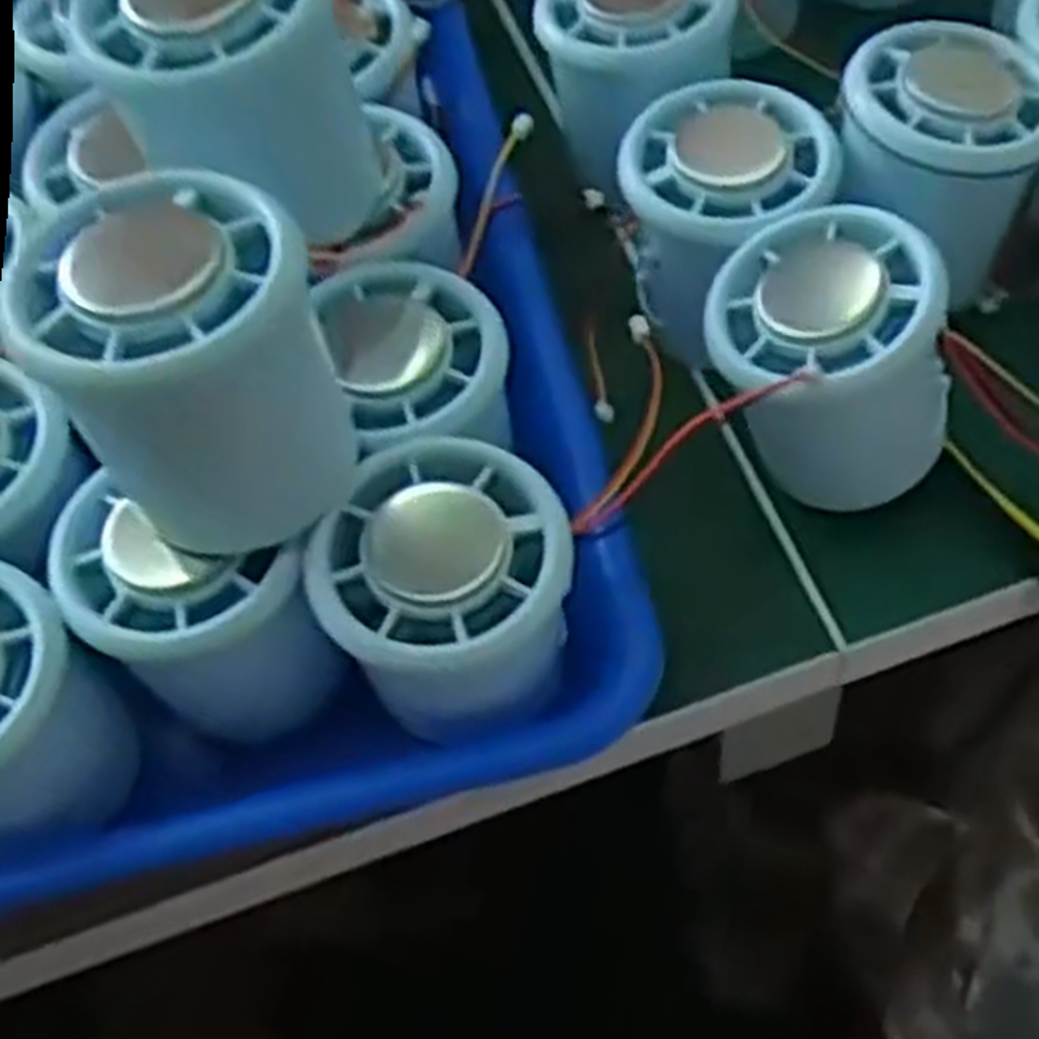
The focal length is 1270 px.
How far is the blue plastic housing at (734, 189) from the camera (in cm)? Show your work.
Opposite edges: (823, 114), (655, 334)
Physical size ≈ 7.7 cm
Apparent size = √((823 - 655)² + (334 - 114)²) = 277 px
Distance = focal length × physical size / apparent size = 1270 × 7.7 / 277 = 35.3 cm
